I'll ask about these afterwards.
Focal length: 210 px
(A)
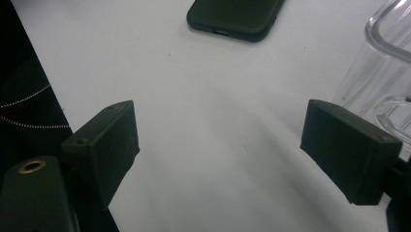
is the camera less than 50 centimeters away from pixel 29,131 Yes
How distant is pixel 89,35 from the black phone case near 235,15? 17.0 centimeters
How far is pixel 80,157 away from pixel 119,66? 15.9 centimeters
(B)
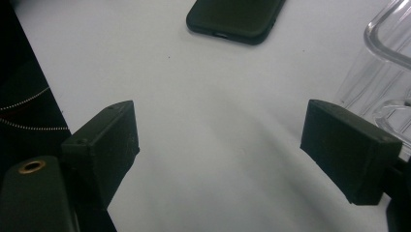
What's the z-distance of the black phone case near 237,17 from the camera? 17.5 centimeters
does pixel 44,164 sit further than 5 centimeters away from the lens Yes
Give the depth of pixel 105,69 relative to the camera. 21.2 centimeters
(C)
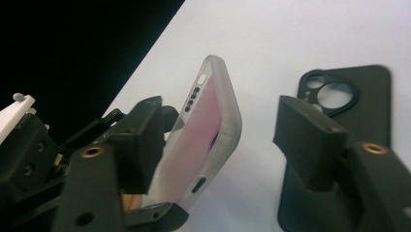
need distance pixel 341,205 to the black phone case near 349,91 16.8 centimeters
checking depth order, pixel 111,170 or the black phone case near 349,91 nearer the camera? Pixel 111,170
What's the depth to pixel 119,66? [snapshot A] 20.6 centimeters
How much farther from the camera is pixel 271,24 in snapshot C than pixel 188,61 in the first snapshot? 12.5 centimeters
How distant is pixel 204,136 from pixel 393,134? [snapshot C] 15.9 centimeters
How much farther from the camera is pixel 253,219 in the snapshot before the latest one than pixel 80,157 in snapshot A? 5.8 centimeters
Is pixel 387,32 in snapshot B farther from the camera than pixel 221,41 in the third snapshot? No
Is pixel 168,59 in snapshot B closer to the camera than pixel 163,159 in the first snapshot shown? No
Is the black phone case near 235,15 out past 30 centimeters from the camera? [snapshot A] No
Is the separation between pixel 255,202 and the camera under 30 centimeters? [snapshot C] Yes
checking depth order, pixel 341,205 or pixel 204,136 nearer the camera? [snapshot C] Pixel 341,205
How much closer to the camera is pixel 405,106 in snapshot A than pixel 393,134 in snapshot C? 4.9 centimeters
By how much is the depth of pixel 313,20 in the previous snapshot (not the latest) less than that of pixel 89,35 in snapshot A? 7.6 centimeters
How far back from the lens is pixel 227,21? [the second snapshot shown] 17.6 centimeters
